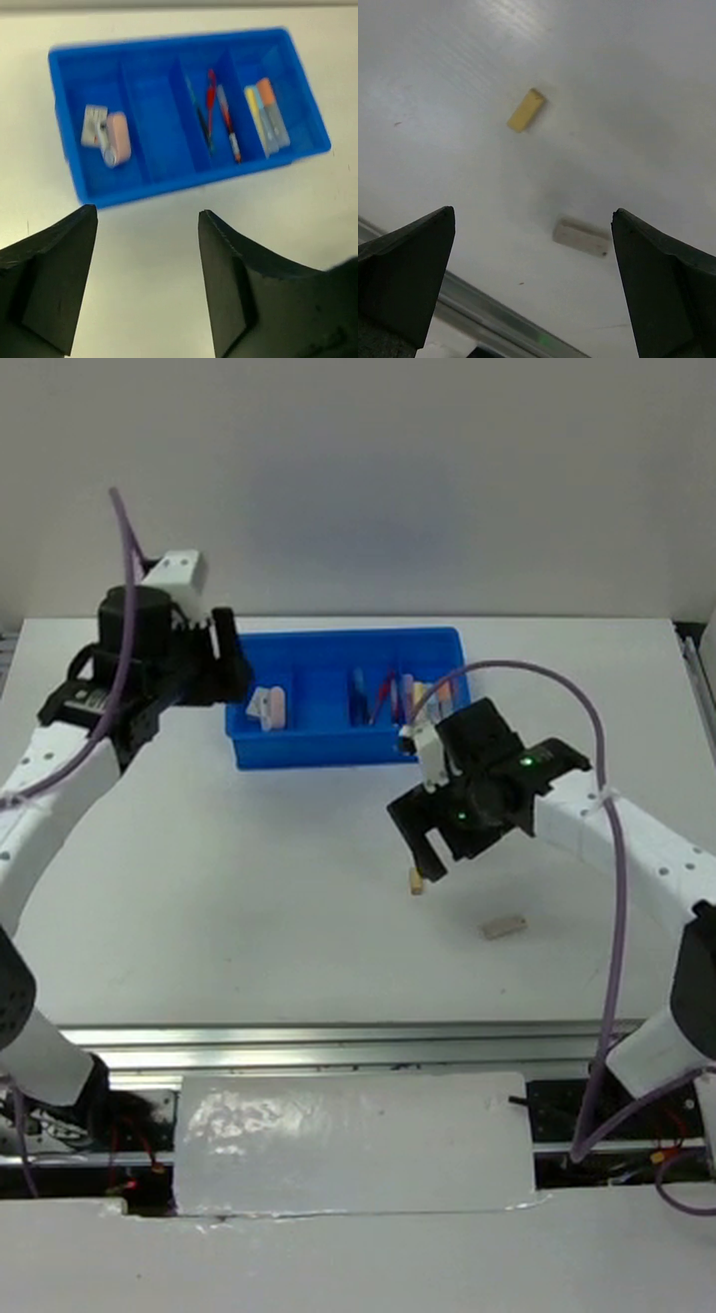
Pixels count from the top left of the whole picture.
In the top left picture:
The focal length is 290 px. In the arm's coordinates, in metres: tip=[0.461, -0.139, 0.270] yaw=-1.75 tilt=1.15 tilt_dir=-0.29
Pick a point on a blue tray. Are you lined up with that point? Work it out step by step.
Blue tray: at (142, 195)
Going straight down, the gripper lands at: (107, 241)
Gap right in the image ≈ 0.031 m
Gap up in the image ≈ 0.048 m
Image right, in the arm's axes = (cos(yaw), sin(yaw)) = (cos(-1.75), sin(-1.75)) = (-0.178, -0.984)
Image up, in the arm's axes = (-sin(yaw), cos(yaw)) = (0.984, -0.178)
Move = gap right × image right + gap up × image up = 0.031 × (-0.178, -0.984) + 0.048 × (0.984, -0.178) = (0.042, -0.039) m
Goal = tip + move = (0.461, -0.139) + (0.042, -0.039) = (0.503, -0.178) m
Length of the move = √(0.042² + (-0.039)²) = 0.057 m
Lined up (within 0.02 m)? 0.057 ≥ 0.02, so no
